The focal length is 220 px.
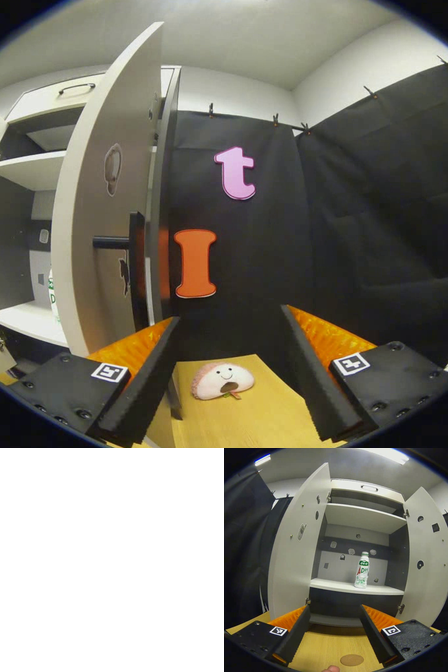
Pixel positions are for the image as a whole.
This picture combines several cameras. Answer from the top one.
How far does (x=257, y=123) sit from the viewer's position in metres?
0.97

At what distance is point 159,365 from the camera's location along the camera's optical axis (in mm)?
84

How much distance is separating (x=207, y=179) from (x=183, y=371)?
2.932 ft

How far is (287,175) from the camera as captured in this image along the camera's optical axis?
0.94 m

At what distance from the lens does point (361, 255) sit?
70.3 centimetres

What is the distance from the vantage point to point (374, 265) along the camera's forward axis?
0.64 m

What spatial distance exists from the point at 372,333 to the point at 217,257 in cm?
72.6

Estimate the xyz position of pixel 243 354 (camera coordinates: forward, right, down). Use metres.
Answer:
(0.776, 0.087, 0.663)

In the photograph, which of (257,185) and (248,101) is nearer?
(257,185)

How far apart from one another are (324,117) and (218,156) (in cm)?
115.6

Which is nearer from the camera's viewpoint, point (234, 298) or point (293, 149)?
point (234, 298)

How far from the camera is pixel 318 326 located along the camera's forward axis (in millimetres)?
107

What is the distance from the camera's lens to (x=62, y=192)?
0.12 metres

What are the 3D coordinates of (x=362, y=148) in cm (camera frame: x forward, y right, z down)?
(70.7, 59.1, -36.4)

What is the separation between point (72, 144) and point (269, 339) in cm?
99.8

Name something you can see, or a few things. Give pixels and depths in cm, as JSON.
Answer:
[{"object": "round plush toy", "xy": [223, 382], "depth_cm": 49.6}]

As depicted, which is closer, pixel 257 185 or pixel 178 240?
pixel 178 240

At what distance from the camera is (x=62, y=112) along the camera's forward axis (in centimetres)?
35.1
